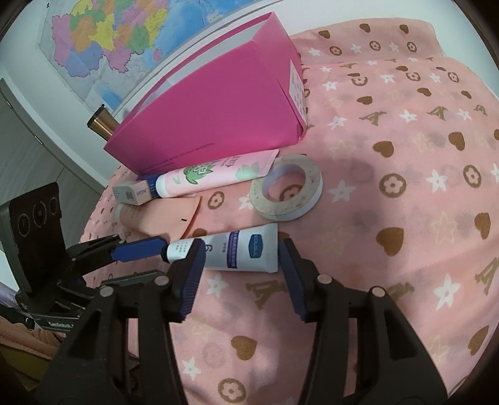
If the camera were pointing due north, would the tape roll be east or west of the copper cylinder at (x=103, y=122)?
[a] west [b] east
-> [b]
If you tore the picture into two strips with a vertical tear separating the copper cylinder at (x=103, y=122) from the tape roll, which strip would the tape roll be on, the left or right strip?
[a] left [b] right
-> [b]
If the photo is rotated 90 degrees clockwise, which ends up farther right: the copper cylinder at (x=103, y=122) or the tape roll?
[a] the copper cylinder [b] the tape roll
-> [a]
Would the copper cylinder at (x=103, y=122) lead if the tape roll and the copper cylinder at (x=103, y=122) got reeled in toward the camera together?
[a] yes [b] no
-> [b]
